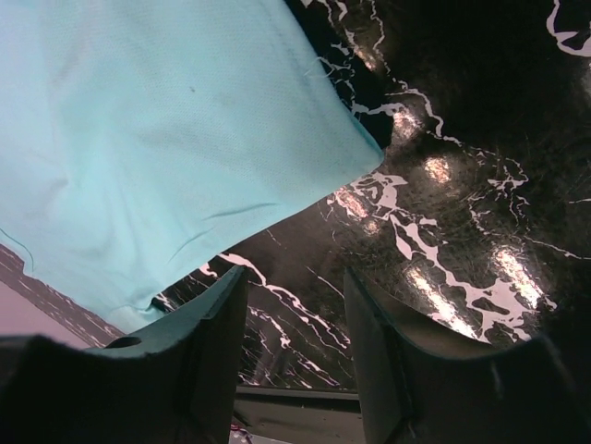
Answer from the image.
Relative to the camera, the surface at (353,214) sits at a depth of 186 mm.
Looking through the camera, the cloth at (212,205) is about 229 mm away.
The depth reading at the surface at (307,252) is 224 mm.
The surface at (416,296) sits 208 mm from the camera.
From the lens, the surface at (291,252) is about 232 mm away.
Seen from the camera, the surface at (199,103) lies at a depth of 176 mm.
